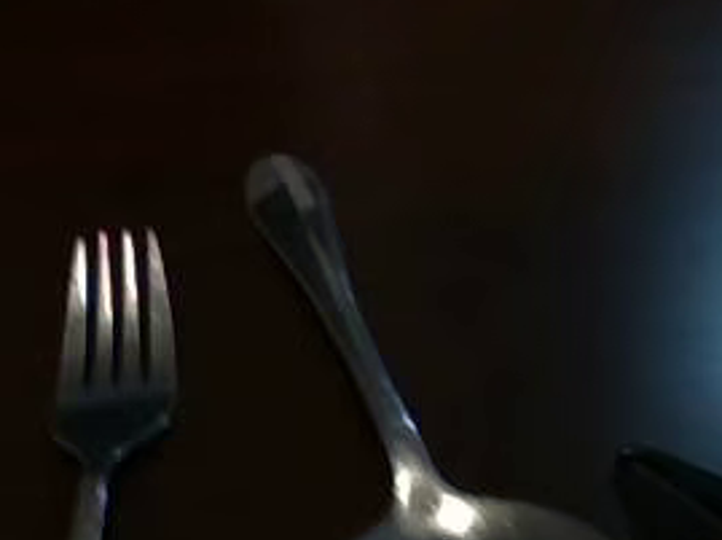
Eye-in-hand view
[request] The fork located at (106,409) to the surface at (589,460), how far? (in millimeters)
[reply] About 83 millimetres.
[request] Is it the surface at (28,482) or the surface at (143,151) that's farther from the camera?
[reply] The surface at (143,151).
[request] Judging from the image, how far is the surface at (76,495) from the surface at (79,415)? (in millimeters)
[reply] About 20 millimetres.
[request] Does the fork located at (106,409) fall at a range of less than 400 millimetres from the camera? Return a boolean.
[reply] True
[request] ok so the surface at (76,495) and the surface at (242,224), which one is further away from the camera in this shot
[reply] The surface at (242,224).
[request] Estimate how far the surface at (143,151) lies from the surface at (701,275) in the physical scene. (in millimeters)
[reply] About 142 millimetres.
